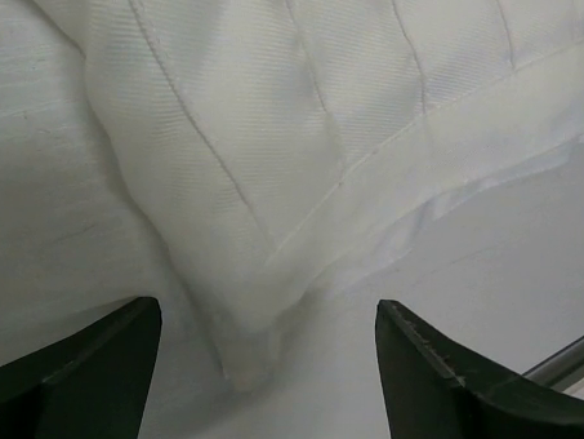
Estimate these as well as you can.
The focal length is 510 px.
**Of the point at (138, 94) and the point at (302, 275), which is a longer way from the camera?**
point at (302, 275)

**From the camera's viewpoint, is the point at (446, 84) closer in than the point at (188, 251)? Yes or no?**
No.

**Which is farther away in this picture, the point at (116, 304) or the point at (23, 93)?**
point at (116, 304)

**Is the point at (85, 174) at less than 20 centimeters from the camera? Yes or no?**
Yes.

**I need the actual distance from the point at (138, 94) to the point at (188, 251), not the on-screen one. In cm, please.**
4.3

